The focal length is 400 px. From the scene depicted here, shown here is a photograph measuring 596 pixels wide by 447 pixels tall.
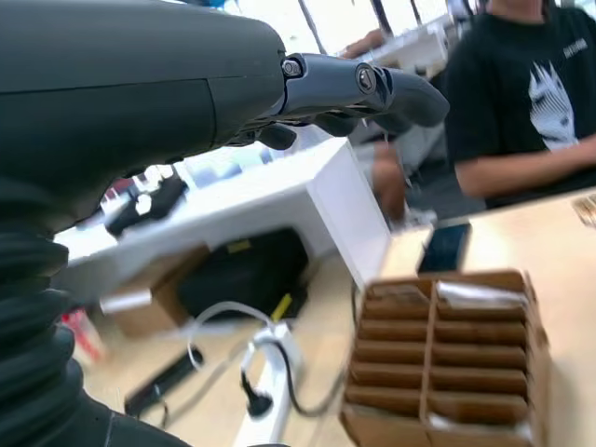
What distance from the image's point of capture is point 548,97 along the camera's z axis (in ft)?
2.60

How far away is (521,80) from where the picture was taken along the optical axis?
790mm

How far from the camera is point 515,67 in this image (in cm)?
79.0

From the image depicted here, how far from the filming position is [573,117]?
2.600 feet
